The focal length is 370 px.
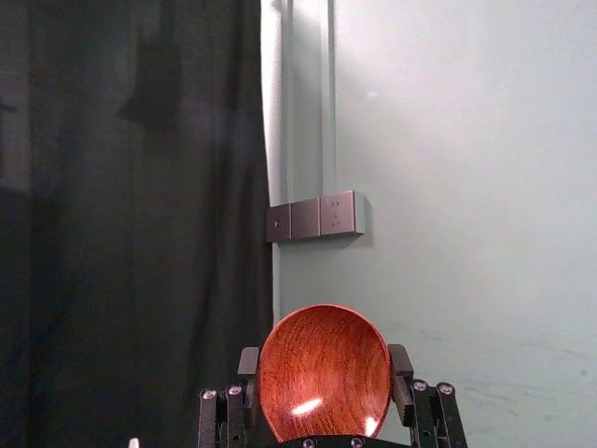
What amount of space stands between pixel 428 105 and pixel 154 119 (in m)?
0.586

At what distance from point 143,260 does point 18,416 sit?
33.7 cm

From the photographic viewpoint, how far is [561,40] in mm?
554

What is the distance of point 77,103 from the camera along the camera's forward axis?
72.6cm

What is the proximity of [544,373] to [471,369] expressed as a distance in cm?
10.3

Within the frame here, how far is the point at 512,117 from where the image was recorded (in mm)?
591

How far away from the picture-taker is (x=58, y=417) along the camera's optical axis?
2.226 ft

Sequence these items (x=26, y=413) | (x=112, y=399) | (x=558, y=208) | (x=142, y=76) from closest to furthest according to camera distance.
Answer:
(x=558, y=208) → (x=26, y=413) → (x=112, y=399) → (x=142, y=76)

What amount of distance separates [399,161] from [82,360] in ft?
2.401

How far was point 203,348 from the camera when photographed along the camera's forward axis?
0.832 metres

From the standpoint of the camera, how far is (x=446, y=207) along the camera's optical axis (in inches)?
25.71

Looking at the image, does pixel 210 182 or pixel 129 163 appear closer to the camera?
pixel 129 163

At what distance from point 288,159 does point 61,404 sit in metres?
0.703

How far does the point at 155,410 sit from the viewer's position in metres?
0.771

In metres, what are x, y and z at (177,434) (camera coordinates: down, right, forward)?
(0.453, -0.259, 0.787)

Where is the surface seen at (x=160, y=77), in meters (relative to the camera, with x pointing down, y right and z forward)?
(-0.339, -0.313, 0.837)

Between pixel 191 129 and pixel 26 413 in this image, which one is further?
pixel 191 129

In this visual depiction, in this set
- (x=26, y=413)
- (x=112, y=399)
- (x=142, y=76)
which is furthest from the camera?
(x=142, y=76)

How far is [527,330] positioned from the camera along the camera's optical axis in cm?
55.3

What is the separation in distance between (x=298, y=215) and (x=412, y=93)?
345 millimetres

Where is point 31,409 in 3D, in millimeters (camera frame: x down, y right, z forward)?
(330, -477, 653)

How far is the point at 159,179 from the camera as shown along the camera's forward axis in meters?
0.822
